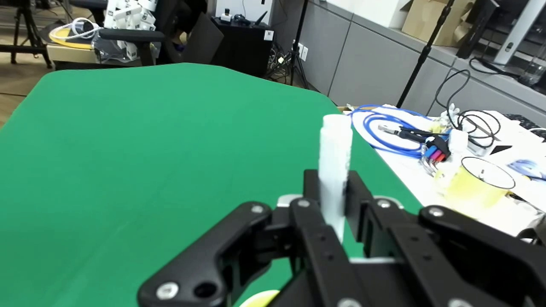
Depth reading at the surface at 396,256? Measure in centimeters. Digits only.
9.8

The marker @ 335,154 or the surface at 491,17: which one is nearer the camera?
marker @ 335,154

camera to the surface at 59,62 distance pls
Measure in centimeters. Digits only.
148.9

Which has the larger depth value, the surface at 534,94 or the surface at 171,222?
surface at 534,94

